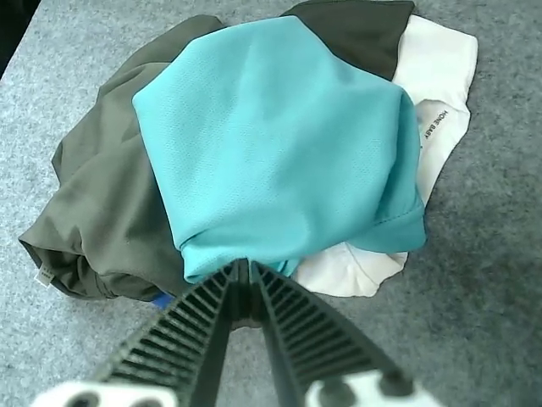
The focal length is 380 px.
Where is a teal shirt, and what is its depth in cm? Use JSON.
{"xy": [283, 148], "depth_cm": 19.8}
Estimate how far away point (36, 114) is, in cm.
38.5
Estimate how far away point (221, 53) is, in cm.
21.1
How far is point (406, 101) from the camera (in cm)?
22.2
